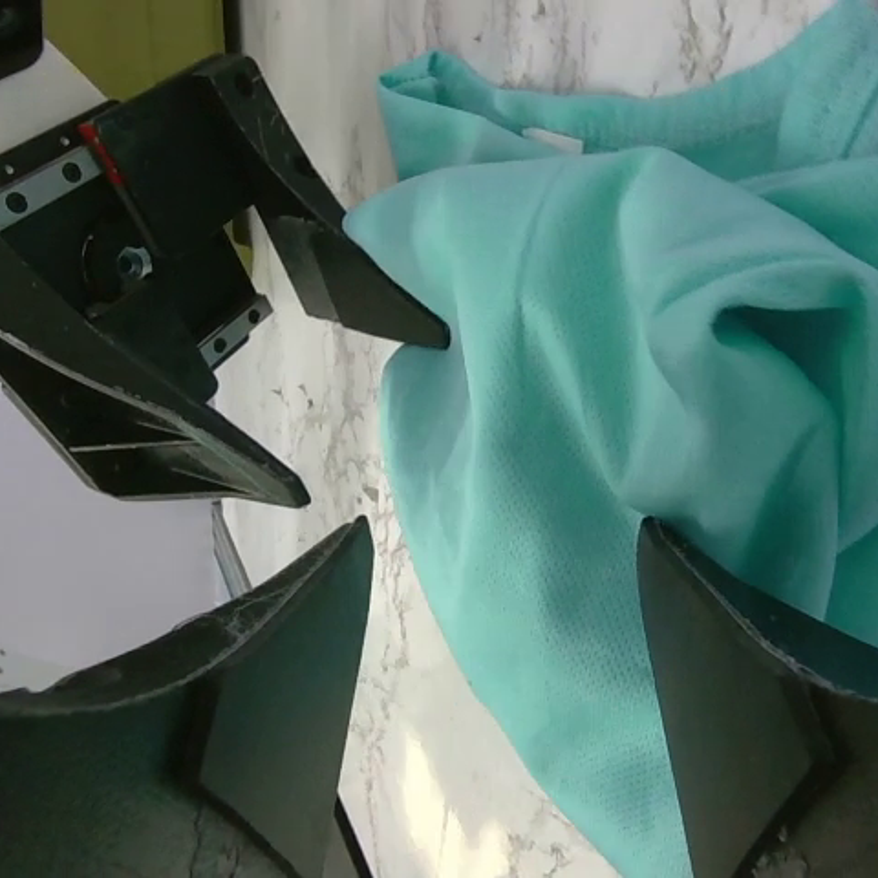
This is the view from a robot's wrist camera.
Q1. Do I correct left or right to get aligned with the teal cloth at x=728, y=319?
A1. right

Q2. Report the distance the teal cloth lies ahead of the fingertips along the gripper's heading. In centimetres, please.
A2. 1.0

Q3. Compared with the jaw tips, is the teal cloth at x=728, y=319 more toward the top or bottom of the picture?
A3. top

